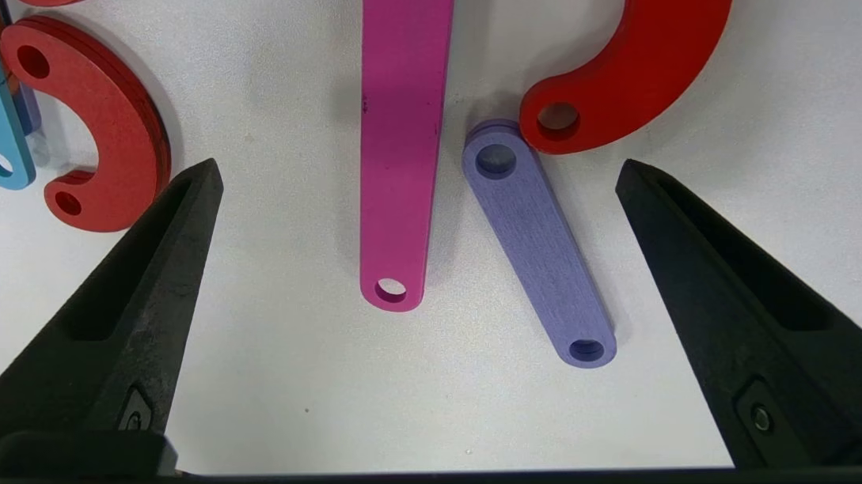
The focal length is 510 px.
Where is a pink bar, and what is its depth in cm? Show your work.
Pixel: (402, 108)
Endpoints: (362, 113), (443, 115)
Apparent size = √((443 - 362)² + (115 - 113)²) = 81 px
Actual size ≈ 2.0 cm
Depth = focal length × actual size / apparent size = 510 × 2.0 / 81 = 12.6 cm
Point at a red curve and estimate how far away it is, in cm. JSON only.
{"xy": [644, 36], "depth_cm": 10.7}
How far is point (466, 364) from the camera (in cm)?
18.3
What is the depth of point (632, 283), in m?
0.148
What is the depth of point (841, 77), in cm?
10.9
